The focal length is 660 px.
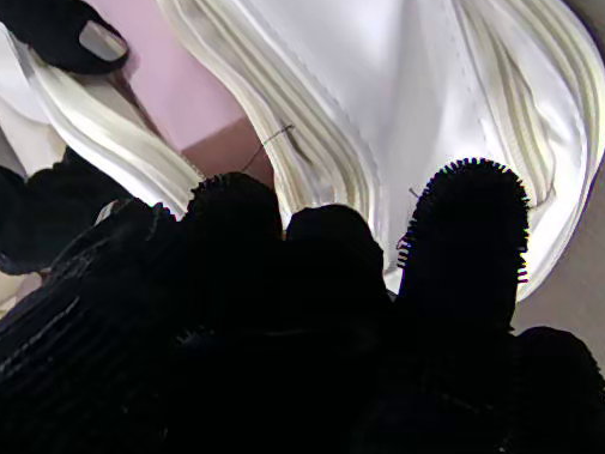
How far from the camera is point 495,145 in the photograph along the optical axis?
18.8 cm

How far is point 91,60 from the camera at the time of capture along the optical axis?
18.3cm

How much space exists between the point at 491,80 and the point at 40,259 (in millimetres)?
142

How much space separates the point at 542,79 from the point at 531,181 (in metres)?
0.028

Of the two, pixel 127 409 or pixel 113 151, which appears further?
pixel 113 151

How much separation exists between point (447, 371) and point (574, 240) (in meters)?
0.138

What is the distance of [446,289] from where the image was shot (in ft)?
0.356

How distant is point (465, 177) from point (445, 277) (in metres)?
0.019

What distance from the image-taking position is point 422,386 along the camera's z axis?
0.100 m

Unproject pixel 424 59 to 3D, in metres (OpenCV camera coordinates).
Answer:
(0.034, -0.047, 0.189)

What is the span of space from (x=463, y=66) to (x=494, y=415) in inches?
4.47

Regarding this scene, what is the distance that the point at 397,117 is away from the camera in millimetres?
186

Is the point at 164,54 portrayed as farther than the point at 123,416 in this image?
Yes

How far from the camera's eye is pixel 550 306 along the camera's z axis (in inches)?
9.71

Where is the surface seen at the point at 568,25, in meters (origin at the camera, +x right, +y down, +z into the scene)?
(0.069, -0.053, 0.182)

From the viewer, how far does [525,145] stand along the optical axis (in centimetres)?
18.6

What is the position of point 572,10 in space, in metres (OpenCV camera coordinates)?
(0.071, -0.058, 0.185)

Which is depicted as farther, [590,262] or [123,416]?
[590,262]

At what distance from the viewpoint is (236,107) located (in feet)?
0.599

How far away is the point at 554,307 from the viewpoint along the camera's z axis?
244 mm
